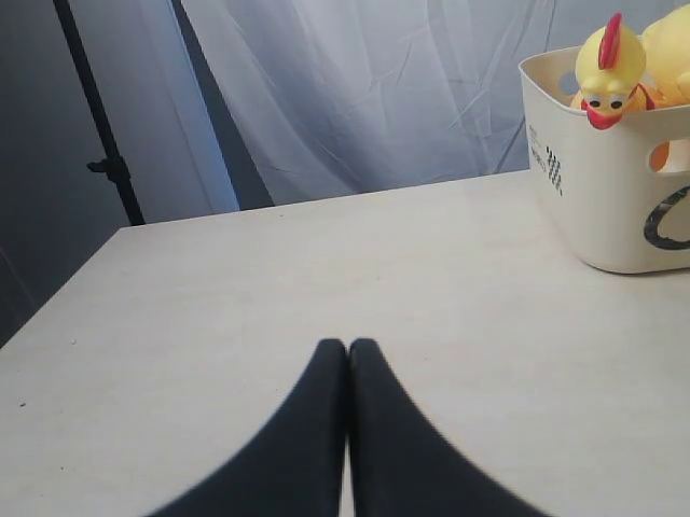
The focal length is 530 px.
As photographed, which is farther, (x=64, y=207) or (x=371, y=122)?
(x=64, y=207)

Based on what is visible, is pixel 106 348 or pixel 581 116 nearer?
pixel 581 116

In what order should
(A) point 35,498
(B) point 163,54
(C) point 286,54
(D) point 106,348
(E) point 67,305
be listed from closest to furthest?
(A) point 35,498
(D) point 106,348
(E) point 67,305
(C) point 286,54
(B) point 163,54

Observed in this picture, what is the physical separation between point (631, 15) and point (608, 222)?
0.436 meters

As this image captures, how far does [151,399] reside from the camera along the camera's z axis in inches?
16.89

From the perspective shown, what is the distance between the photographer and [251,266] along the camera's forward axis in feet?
1.943

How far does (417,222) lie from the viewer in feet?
1.997

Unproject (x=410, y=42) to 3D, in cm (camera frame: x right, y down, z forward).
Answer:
(9.5, -27.5, 76.4)

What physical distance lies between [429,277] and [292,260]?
0.161 m

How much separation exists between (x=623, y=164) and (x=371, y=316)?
23.2 centimetres

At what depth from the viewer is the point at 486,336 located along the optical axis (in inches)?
16.43

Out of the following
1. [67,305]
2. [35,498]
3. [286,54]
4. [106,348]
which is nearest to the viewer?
[35,498]

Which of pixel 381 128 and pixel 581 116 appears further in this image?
pixel 381 128

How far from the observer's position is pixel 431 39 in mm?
755

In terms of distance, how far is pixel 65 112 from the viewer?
1.048 meters

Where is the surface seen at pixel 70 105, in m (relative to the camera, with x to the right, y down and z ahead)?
(-0.528, -0.250, 1.037)

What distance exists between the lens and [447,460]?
0.235 feet

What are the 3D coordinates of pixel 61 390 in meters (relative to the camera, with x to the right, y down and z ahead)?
(-0.242, 0.134, 0.460)

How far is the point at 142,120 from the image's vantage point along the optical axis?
3.440 feet

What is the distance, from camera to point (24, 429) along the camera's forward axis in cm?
42.4

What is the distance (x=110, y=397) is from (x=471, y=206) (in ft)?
1.374

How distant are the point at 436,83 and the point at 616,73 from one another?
1.685ft

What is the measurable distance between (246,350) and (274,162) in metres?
0.587
